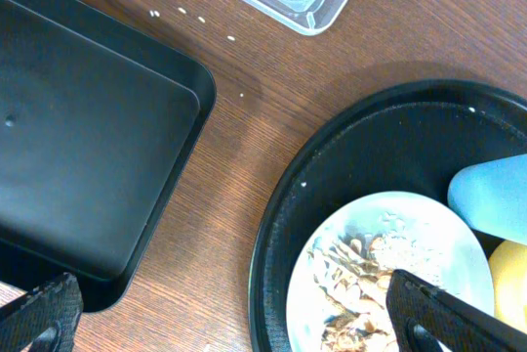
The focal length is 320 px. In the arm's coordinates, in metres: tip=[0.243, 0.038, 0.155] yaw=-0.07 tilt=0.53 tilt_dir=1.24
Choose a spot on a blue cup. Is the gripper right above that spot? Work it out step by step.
Blue cup: pixel (500, 189)
Spot straight below the gripper: (205, 229)
Error right in the image ≈ 0.216 m
Error up in the image ≈ 0.033 m
Image right, in the arm's axes = (cos(yaw), sin(yaw)) = (cos(-0.07), sin(-0.07)) = (0.998, -0.070)
Image up, in the arm's axes = (-sin(yaw), cos(yaw)) = (0.070, 0.998)
Move = error right * image right + error up * image up = 0.216 * (0.998, -0.070) + 0.033 * (0.070, 0.998) = (0.218, 0.018) m
Goal = tip + move = (0.243, 0.038) + (0.218, 0.018) = (0.461, 0.056) m
Length of the move = sqrt(0.218^2 + 0.018^2) = 0.219 m
Lined up (within 0.02 m)? 0.219 >= 0.02, so no
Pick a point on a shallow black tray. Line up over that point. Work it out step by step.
Shallow black tray: pixel (67, 104)
Spot straight below the gripper: (205, 229)
Error right in the image ≈ -0.108 m
Error up in the image ≈ 0.098 m
Image right, in the arm's axes = (cos(yaw), sin(yaw)) = (cos(-0.07), sin(-0.07)) = (0.998, -0.070)
Image up, in the arm's axes = (-sin(yaw), cos(yaw)) = (0.070, 0.998)
Move = error right * image right + error up * image up = -0.108 * (0.998, -0.070) + 0.098 * (0.070, 0.998) = (-0.101, 0.105) m
Goal = tip + move = (0.243, 0.038) + (-0.101, 0.105) = (0.142, 0.143) m
Length of the move = sqrt((-0.101)^2 + 0.105^2) = 0.146 m
Lined up to begin with (within 0.02 m)? 0.146 >= 0.02, so no
